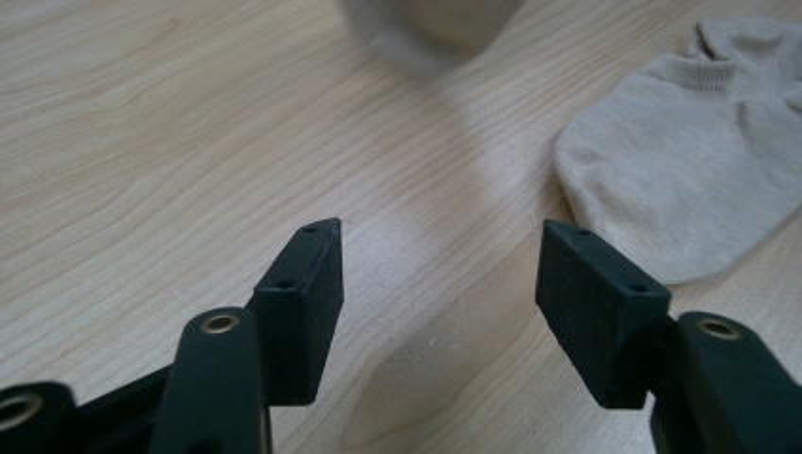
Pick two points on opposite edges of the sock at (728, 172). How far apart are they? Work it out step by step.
True span: about 9.0 cm
Opposite edges: (645, 68), (773, 229)
Span in the image = sqrt((773 - 645)^2 + (229 - 68)^2) = 206 px
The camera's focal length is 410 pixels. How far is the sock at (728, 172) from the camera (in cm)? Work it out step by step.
Distance from the camera = focal length * true span / span in the image = 410 * 9.0 / 206 = 17.9 cm
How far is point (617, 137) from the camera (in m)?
0.176
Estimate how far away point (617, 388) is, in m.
0.072
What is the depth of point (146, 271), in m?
0.147
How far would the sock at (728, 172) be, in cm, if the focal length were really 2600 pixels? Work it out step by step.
Distance from the camera = focal length * true span / span in the image = 2600 * 9.0 / 206 = 113.6 cm
